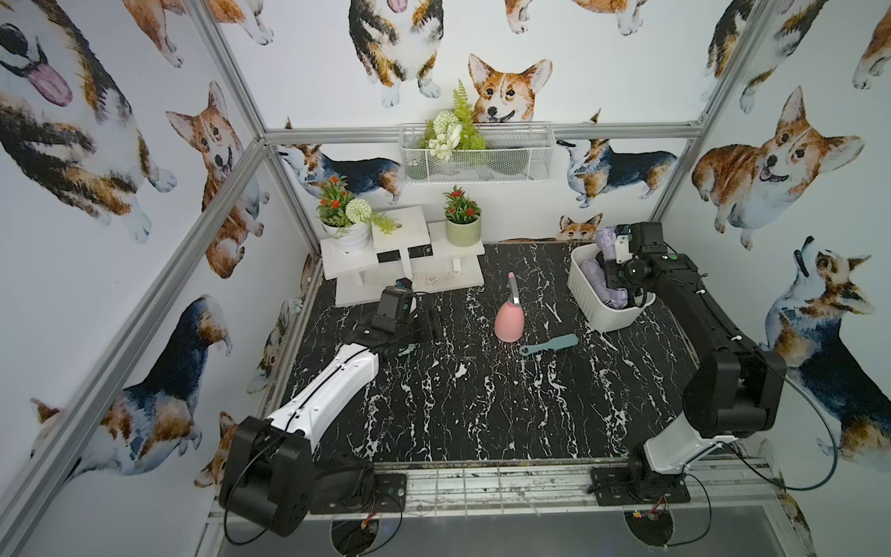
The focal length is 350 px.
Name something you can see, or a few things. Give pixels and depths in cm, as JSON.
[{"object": "green pot red flowers", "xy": [463, 216], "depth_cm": 92.6}, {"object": "fern and white flowers", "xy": [449, 132], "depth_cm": 80.5}, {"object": "white pot red flowers", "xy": [348, 221], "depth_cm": 89.8}]
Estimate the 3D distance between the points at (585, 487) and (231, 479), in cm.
69.2
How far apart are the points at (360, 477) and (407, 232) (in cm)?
57.8
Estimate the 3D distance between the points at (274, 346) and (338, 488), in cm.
56.6
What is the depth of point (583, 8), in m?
0.76
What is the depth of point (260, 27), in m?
0.77
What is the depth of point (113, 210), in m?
0.54
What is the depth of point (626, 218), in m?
1.23
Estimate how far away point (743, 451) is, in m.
0.84
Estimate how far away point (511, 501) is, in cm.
74.3
